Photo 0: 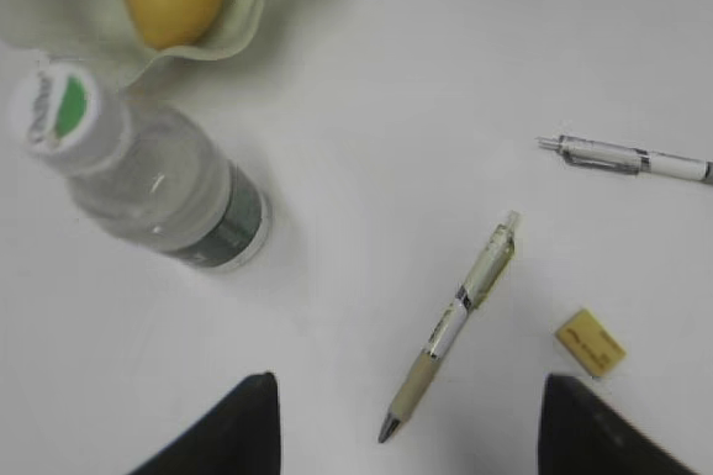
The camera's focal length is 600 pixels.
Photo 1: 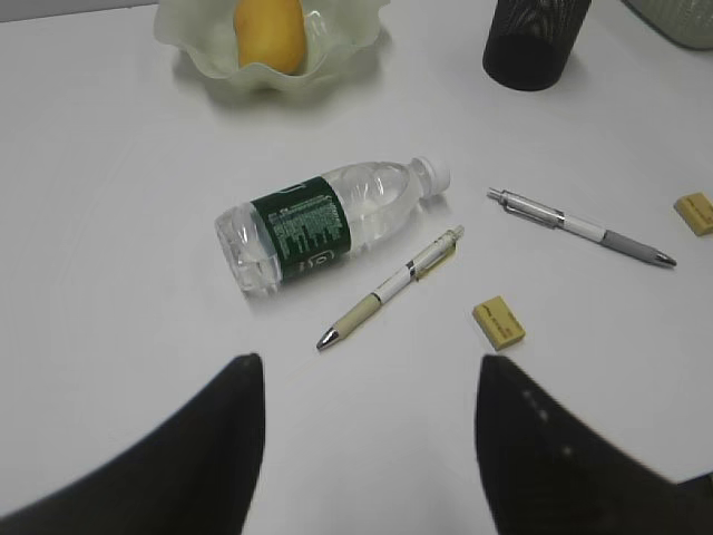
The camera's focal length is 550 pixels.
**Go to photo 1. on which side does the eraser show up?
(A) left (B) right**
(B)

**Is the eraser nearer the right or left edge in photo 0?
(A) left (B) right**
(B)

